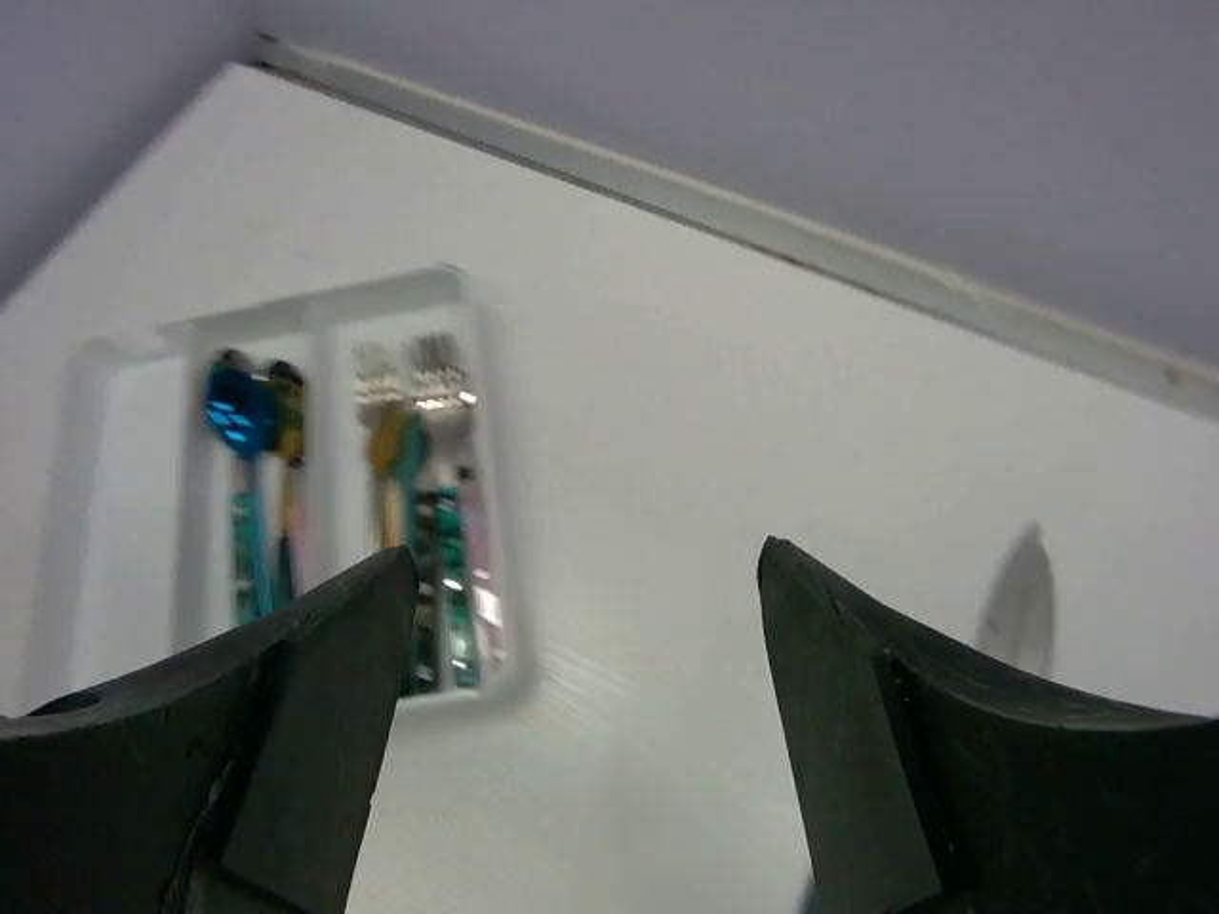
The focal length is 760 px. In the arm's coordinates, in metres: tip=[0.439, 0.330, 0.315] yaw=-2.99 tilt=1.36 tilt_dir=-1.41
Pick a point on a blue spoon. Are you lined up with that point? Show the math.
Blue spoon: at (239, 404)
Where the gripper would land if lowered straight down: (636, 747)
Offset right in the image ~ -0.231 m
Offset up in the image ~ 0.191 m
Image right, in the arm's axes = (cos(yaw), sin(yaw)) = (cos(-2.99), sin(-2.99)) = (-0.989, -0.151)
Image up, in the arm's axes = (-sin(yaw), cos(yaw)) = (0.151, -0.989)
Move = offset right * image right + offset up * image up = -0.231 * (-0.989, -0.151) + 0.191 * (0.151, -0.989) = (0.257, -0.154) m
New position = tip + move = (0.439, 0.330) + (0.257, -0.154) = (0.696, 0.176) m
Distance to move = sqrt(0.257**2 + (-0.154)**2) = 0.300 m
Lined up (within 0.02 m)? 0.300 >= 0.02, so no
